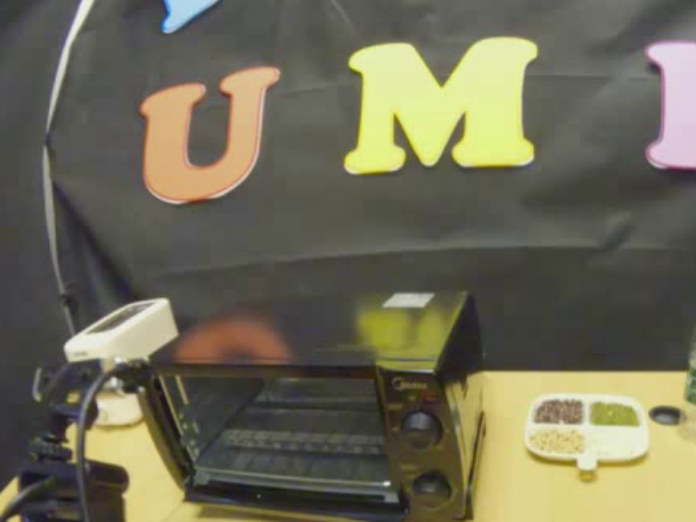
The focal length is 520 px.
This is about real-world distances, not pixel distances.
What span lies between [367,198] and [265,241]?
220mm

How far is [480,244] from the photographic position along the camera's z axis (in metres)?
0.91

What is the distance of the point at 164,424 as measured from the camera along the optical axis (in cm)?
50.9

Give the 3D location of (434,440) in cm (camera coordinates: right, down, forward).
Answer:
(6.6, 16.7, 39.5)

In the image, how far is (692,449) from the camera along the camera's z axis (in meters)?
0.44

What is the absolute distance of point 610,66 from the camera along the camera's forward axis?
805 mm

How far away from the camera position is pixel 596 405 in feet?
1.84

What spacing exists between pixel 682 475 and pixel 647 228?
0.55 metres

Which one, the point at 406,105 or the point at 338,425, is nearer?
the point at 338,425

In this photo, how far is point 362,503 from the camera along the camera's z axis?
450mm

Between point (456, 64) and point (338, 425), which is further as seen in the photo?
point (456, 64)

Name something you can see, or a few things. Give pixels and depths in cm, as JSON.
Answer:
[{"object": "oven", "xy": [317, 424], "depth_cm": 58.2}]

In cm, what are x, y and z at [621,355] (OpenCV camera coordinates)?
(50.5, 19.3, 82.7)

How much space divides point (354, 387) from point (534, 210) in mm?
493

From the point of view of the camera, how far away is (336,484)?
466 mm

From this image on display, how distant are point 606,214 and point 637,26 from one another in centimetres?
44.5

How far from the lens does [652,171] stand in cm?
78.9
